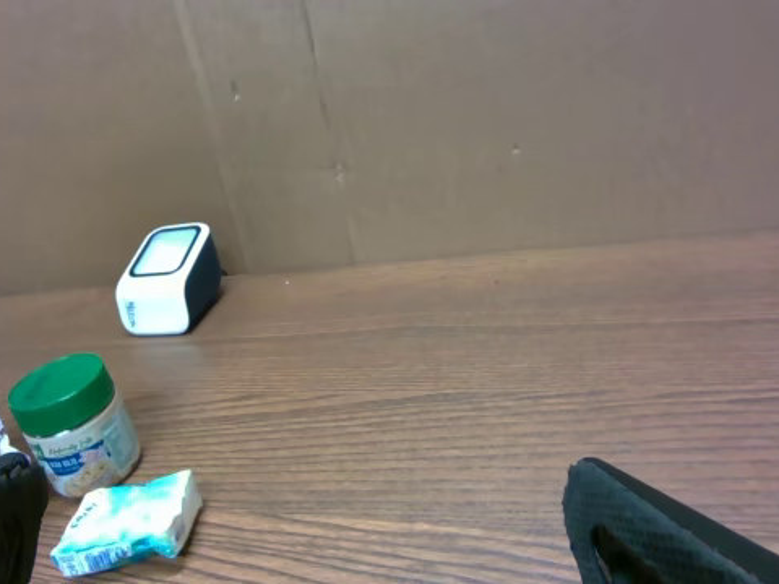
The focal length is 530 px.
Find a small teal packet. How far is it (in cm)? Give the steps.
Pixel: (130, 524)
Opposite edges: (60, 539), (198, 509)
Apparent size = sqrt((198 - 60)^2 + (539 - 509)^2) = 141 px
Physical size: about 8.1 cm
Distance from the camera = focal length * physical size / apparent size = 530 * 8.1 / 141 = 30.4 cm
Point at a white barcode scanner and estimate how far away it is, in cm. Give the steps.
Pixel: (166, 294)
Opposite edges: (117, 285), (221, 274)
Apparent size = sqrt((221 - 117)^2 + (285 - 274)^2) = 105 px
Physical size: about 11.7 cm
Distance from the camera = focal length * physical size / apparent size = 530 * 11.7 / 105 = 59.1 cm
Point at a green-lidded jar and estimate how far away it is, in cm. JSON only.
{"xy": [68, 411], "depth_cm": 34.4}
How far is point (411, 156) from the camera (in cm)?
58.0
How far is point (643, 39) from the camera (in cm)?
47.6
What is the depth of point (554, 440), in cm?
33.4
